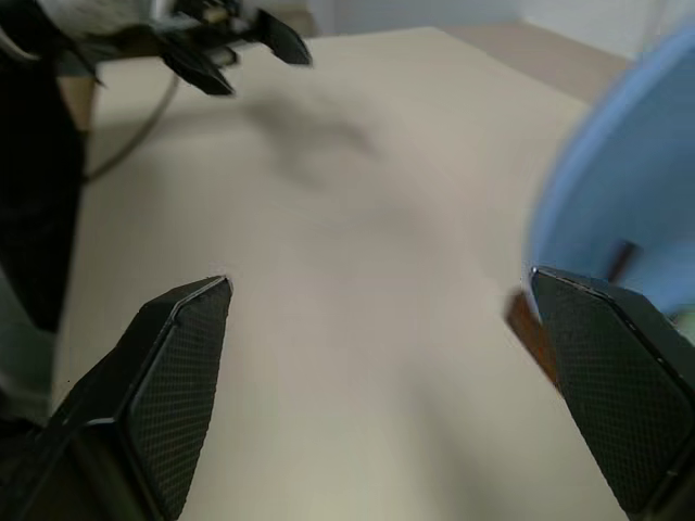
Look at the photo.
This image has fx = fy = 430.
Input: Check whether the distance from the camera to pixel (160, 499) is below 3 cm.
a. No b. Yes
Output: a
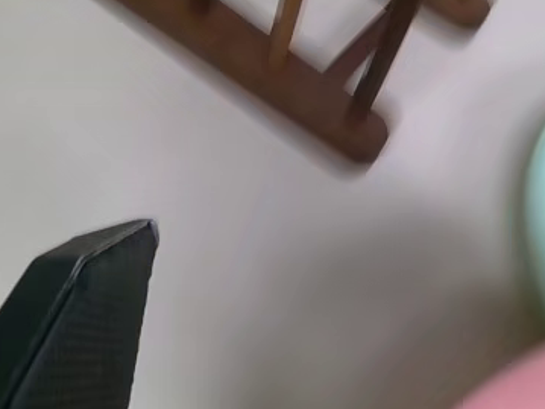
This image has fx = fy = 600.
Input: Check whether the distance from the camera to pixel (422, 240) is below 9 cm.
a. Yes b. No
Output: b
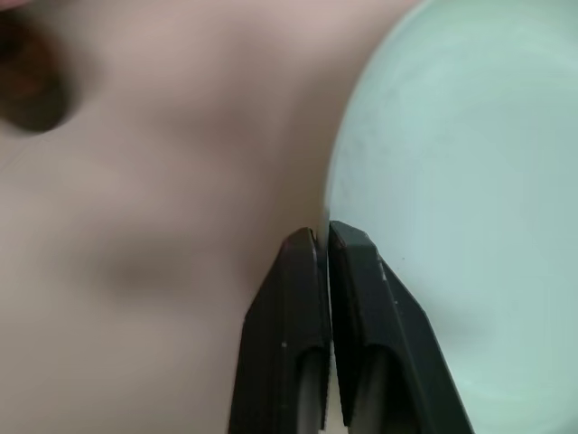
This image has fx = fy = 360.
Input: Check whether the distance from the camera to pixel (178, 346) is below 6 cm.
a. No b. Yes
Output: a
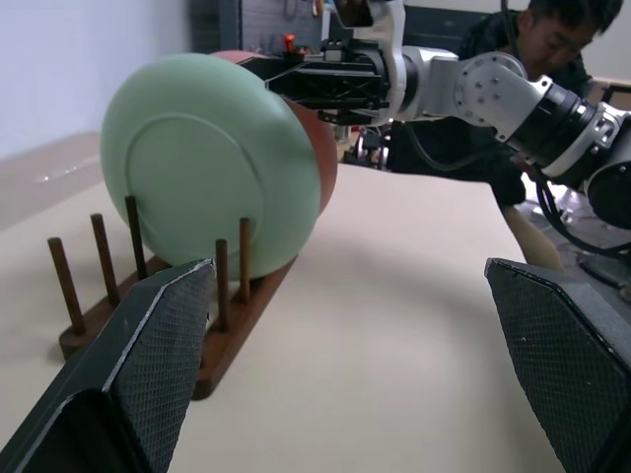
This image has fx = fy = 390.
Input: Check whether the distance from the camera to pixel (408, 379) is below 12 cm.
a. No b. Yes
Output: a
